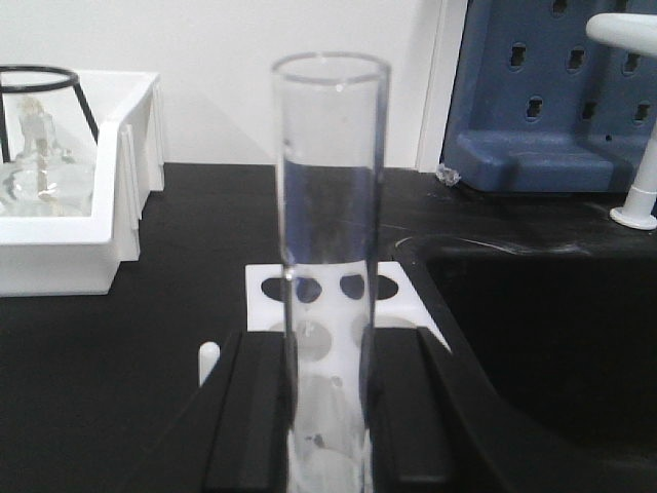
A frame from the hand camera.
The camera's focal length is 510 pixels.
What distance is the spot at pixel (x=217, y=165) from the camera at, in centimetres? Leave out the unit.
60.4
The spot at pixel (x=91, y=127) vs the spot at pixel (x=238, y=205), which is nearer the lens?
spot at pixel (x=91, y=127)
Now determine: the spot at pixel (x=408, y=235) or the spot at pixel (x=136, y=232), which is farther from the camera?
spot at pixel (x=408, y=235)
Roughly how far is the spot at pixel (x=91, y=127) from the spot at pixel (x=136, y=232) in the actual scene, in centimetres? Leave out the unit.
9.8
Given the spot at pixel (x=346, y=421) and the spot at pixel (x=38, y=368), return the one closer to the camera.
spot at pixel (x=346, y=421)
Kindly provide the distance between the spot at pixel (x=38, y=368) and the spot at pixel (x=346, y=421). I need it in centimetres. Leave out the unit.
26.7
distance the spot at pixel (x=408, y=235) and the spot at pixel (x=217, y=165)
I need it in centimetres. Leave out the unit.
25.3
